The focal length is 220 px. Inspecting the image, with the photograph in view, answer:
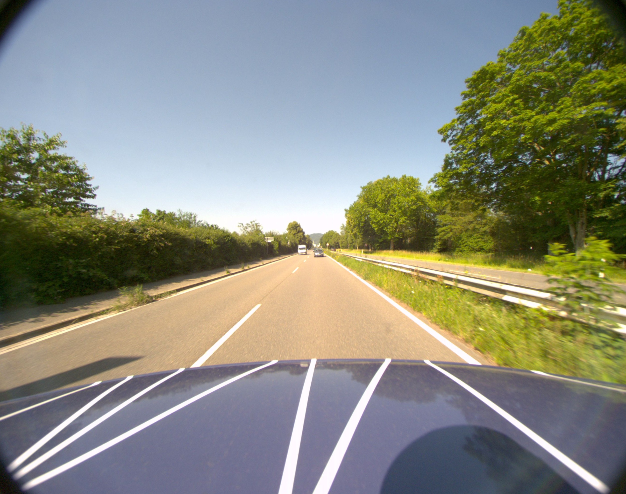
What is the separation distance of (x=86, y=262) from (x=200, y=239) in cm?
781

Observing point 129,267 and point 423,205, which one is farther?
point 423,205

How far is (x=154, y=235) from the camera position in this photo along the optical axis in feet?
35.6

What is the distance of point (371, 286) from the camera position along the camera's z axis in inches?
349

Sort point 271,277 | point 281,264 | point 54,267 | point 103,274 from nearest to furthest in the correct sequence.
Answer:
point 54,267 < point 103,274 < point 271,277 < point 281,264

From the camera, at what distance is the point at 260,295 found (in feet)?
26.1

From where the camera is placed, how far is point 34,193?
8.89 m

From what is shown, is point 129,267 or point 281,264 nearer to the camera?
point 129,267

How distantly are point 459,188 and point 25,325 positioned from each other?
2659 centimetres

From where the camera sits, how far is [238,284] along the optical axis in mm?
11079

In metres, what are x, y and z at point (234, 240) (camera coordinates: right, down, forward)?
(-7.85, -0.87, 21.58)

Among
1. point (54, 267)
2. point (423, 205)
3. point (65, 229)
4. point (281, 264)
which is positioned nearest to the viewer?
point (54, 267)

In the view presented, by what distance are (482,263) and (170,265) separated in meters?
24.5

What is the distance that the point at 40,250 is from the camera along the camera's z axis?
262 inches

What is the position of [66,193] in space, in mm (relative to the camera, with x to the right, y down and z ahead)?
(-10530, -2384, 9346)

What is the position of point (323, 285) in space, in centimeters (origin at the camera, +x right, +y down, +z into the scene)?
(41, 159, 972)

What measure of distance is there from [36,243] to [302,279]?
9.27 metres

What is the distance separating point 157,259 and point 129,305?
5.37 m

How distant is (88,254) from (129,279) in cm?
184

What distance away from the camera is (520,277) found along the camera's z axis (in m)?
11.7

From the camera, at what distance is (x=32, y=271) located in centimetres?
634

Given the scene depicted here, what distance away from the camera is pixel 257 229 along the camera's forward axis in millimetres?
38145

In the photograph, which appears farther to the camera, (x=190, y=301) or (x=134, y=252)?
(x=134, y=252)
